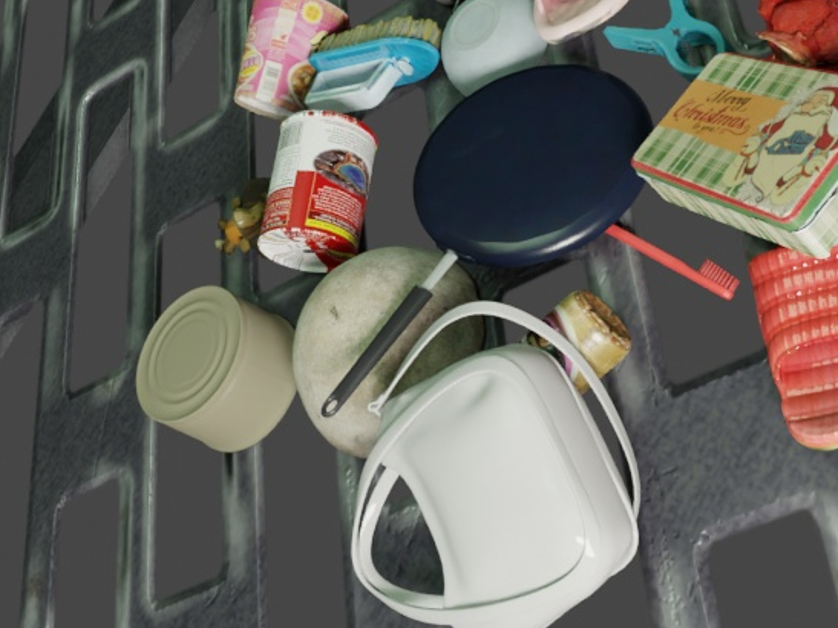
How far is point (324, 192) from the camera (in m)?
1.18
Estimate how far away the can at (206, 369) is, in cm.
120.9
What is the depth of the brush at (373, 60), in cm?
127.2
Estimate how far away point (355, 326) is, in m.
1.08
